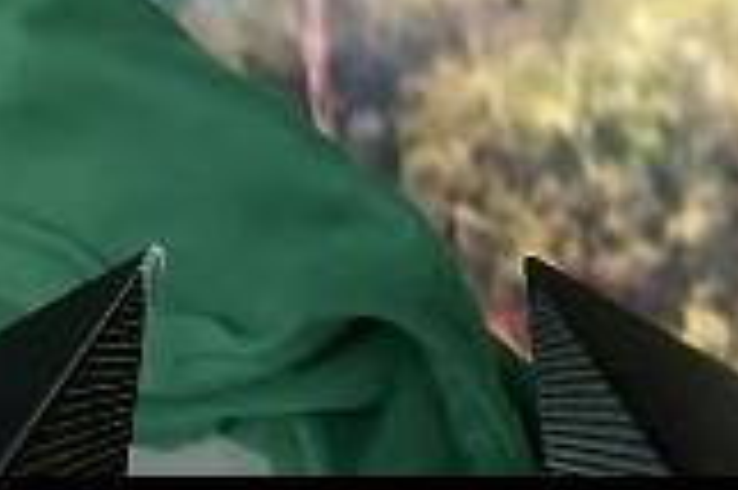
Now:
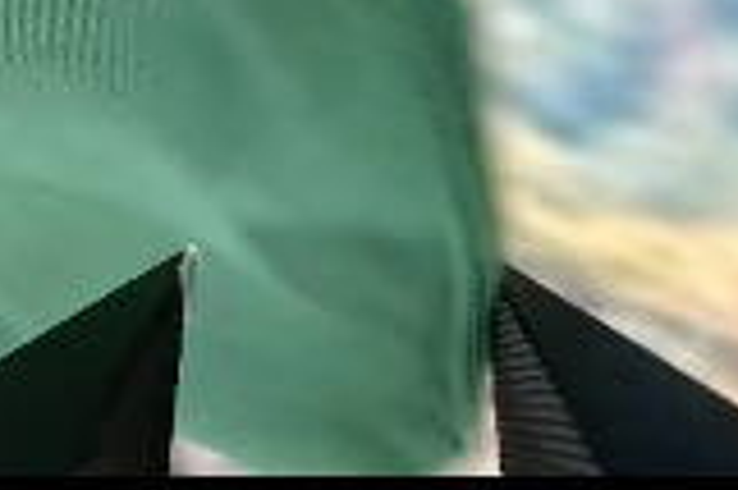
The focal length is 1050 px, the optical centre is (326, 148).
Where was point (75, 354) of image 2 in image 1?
on the gripper
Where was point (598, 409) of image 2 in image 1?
on the gripper
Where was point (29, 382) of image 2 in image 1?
on the gripper
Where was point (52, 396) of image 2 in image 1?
on the gripper
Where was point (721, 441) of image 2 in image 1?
on the gripper
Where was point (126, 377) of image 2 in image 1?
on the gripper
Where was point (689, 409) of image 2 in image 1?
on the gripper
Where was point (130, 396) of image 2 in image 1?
on the gripper
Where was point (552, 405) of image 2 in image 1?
on the gripper
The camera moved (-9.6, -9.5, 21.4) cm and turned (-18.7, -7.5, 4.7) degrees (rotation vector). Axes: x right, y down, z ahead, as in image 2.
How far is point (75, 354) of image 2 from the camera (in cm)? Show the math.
Same point in image 1: it moves with the camera, so can't triangulate
Depth by eye ≈ 15.0 cm
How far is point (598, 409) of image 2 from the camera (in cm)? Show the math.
Same point in image 1: it moves with the camera, so can't triangulate
Depth by eye ≈ 14.2 cm
